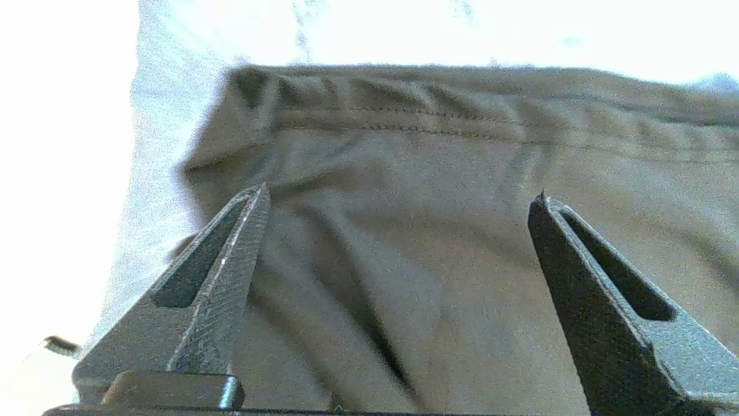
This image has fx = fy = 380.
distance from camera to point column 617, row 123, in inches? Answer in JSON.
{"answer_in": 7.4}
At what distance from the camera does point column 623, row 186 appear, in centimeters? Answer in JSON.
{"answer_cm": 18.8}
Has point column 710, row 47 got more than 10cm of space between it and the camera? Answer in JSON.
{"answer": true}
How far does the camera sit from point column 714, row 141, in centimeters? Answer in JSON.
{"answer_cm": 21.1}
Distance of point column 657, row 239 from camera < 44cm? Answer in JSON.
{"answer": true}
